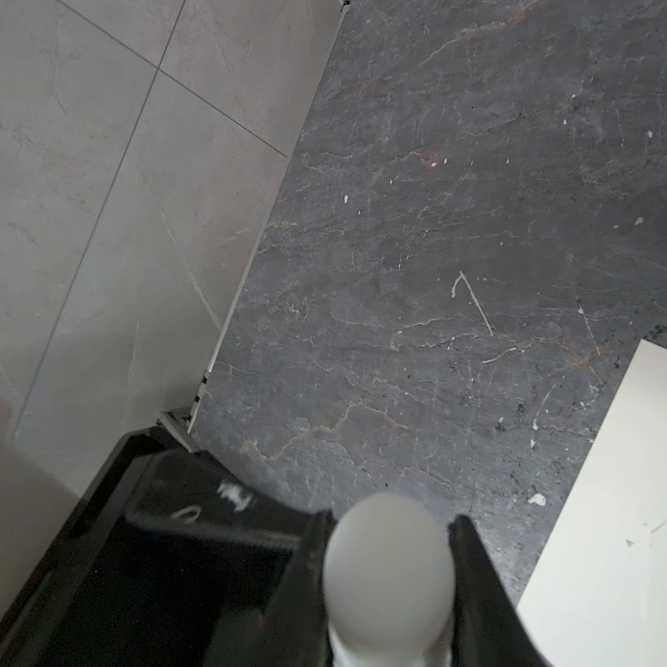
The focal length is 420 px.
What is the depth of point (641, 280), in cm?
31.5
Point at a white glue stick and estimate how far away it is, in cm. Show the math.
Pixel: (386, 561)
Edges: (323, 579), (454, 579)
Apparent size = 454 - 323 = 131 px
Physical size: about 2.2 cm
Distance from the camera = focal length * physical size / apparent size = 420 * 2.2 / 131 = 7.1 cm
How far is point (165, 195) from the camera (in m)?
0.596
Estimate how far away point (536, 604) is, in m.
0.304
